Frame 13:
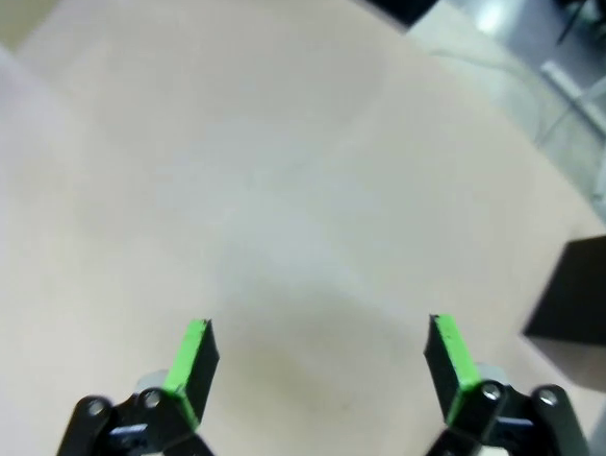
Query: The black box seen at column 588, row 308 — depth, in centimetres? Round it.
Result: 25 cm
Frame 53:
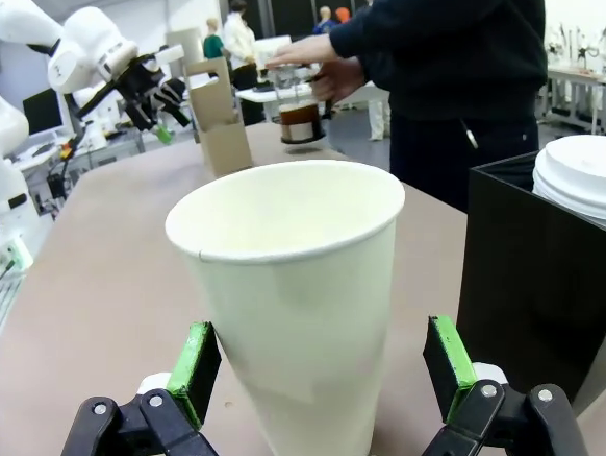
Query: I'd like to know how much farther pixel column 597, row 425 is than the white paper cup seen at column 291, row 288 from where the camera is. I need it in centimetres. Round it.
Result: 6 cm
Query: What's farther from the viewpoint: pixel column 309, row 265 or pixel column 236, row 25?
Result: Pixel column 236, row 25
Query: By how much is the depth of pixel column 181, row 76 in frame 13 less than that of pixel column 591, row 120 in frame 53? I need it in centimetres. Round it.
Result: 345 cm
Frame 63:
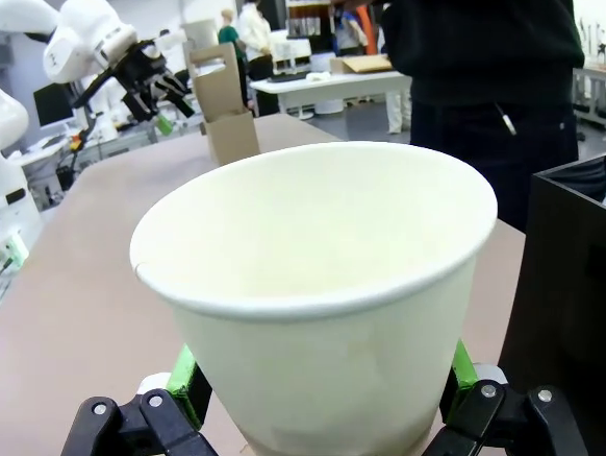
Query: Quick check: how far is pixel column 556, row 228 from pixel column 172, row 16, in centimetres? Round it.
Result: 684 cm
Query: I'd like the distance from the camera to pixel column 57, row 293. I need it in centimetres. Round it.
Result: 38 cm
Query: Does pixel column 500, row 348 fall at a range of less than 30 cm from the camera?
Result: Yes
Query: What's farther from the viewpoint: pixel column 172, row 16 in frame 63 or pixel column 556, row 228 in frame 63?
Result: Pixel column 172, row 16 in frame 63
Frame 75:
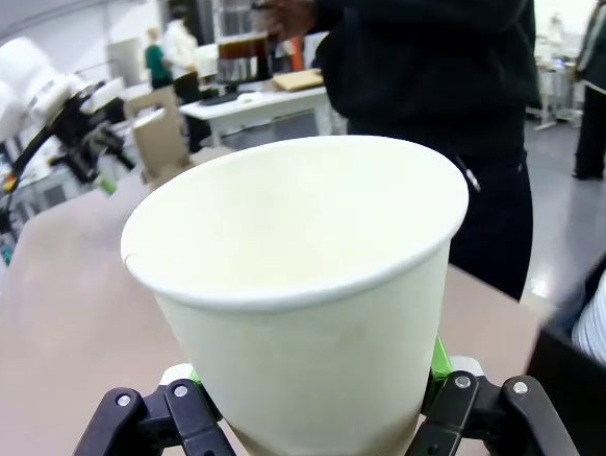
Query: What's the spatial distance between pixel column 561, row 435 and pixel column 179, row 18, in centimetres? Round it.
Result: 479 cm
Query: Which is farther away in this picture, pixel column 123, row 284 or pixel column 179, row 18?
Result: Pixel column 179, row 18
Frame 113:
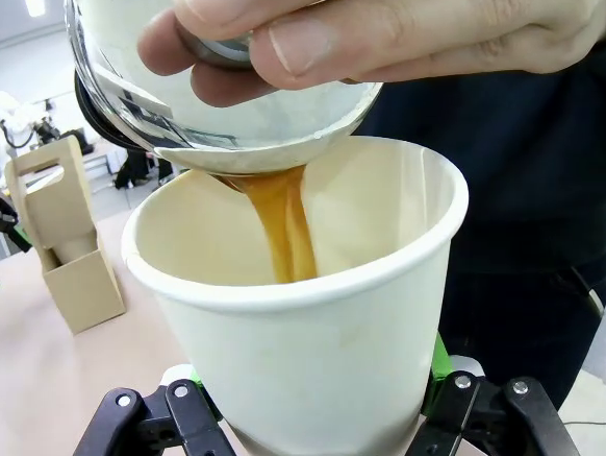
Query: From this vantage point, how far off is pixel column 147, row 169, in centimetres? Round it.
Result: 438 cm
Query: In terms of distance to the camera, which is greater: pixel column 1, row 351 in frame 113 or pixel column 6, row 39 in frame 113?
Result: Pixel column 6, row 39 in frame 113
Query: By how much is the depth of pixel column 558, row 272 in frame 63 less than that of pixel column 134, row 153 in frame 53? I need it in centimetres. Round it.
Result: 203 cm
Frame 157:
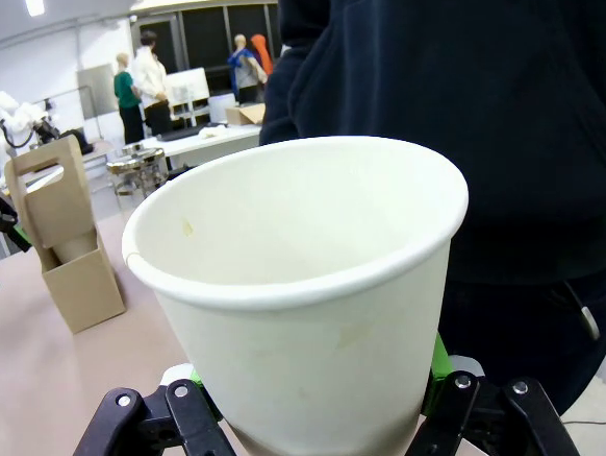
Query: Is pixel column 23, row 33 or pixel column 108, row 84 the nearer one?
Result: Pixel column 23, row 33
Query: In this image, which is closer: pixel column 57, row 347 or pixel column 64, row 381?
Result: Pixel column 64, row 381
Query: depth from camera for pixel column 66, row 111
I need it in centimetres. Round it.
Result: 508 cm
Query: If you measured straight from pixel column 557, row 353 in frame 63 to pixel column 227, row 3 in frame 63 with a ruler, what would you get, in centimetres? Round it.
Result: 700 cm
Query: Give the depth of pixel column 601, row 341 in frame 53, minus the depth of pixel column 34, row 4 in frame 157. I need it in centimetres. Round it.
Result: -302 cm
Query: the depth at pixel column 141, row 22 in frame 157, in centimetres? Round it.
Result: 496 cm
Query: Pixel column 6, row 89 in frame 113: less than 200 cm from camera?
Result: No
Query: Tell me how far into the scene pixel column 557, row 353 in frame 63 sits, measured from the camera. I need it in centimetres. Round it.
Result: 14 cm
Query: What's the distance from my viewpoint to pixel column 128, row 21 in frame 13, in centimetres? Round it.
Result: 30 cm
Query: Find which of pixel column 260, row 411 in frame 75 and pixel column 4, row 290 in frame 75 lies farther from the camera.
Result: Pixel column 4, row 290 in frame 75
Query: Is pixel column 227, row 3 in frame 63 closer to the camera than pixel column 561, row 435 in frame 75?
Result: No
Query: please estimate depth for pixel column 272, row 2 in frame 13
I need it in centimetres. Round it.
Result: 32 cm
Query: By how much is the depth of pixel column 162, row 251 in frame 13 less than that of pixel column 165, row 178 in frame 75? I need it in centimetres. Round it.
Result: 42 cm
